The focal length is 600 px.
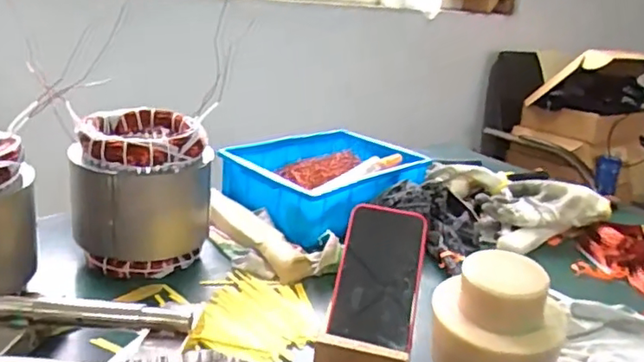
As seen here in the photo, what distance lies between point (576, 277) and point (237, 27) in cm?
102.4

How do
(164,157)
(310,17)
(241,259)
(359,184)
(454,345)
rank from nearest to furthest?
(454,345)
(164,157)
(241,259)
(359,184)
(310,17)

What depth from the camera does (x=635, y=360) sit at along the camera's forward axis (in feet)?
2.003

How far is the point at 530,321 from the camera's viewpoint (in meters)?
0.495

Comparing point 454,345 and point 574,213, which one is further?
point 574,213

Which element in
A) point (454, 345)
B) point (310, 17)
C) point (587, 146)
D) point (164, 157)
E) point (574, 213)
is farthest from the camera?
point (587, 146)

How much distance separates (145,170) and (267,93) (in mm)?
1065

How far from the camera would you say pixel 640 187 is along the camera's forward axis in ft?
7.524

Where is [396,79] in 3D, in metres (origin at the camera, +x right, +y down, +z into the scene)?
(0.224, -0.304, 1.784)

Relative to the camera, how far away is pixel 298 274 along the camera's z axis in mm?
689

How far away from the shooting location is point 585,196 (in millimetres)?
911

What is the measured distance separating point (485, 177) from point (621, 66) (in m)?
1.149

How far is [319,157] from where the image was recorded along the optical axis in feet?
3.206

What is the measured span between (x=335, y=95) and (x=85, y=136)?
46.47 inches

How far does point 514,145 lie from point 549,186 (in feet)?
3.285

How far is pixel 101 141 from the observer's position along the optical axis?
62.4 centimetres

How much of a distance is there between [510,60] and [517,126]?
0.239 meters

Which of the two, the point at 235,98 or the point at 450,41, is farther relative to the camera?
the point at 450,41

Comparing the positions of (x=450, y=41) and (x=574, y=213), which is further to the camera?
(x=450, y=41)

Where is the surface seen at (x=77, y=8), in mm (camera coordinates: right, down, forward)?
(-423, -299, 1034)

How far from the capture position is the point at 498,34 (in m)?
1.880

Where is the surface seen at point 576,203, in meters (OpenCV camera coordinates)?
(0.380, 0.033, 0.891)

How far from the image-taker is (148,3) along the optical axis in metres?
1.176
